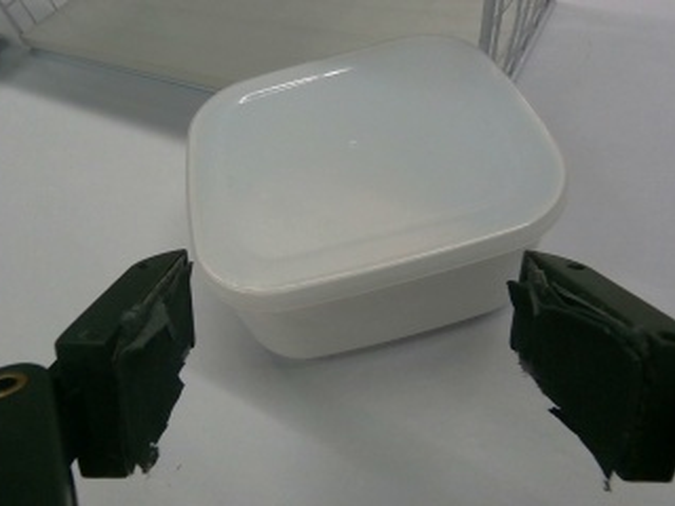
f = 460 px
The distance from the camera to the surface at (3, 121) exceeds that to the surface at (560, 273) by 10 in.
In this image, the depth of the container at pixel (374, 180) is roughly 6 in.
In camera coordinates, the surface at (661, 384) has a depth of 3 in.
